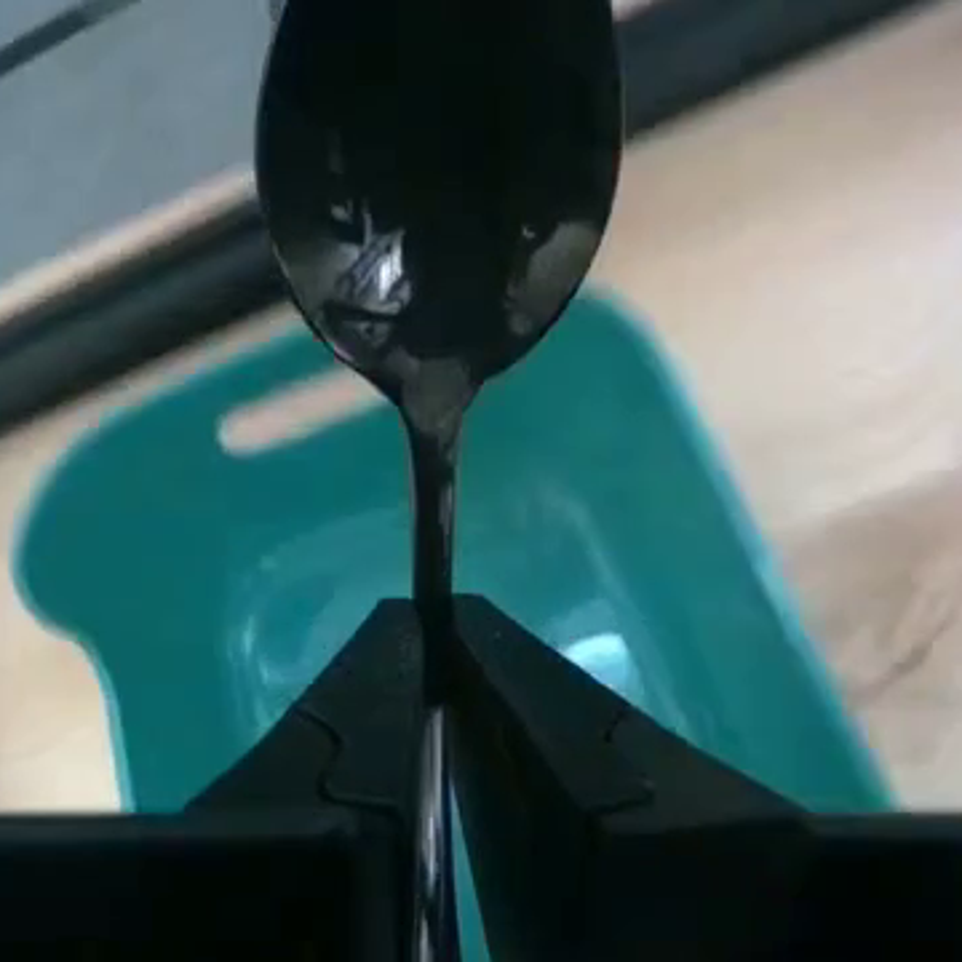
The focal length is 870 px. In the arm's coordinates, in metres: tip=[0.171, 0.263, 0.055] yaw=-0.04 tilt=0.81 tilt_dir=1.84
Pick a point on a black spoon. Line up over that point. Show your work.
Black spoon: pixel (434, 161)
Going straight down, the gripper lands at: (514, 712)
Gap right in the image ≈ 0.009 m, after correcting for the viewing angle (in raw pixels, the point is left of the landing spot)
Gap up in the image ≈ 0.045 m
Image right, in the arm's axes = (cos(yaw), sin(yaw)) = (cos(-0.04), sin(-0.04)) = (0.999, -0.040)
Image up, in the arm's axes = (-sin(yaw), cos(yaw)) = (0.040, 0.999)
Move = gap right × image right + gap up × image up = 0.009 × (0.999, -0.040) + 0.045 × (0.040, 0.999) = (0.011, 0.045) m
New position = tip + move = (0.171, 0.263) + (0.011, 0.045) = (0.182, 0.308) m
Length of the move = √(0.011² + 0.045²) = 0.046 m
Lined up already (within 0.02 m)? 0.046 ≥ 0.02, so no
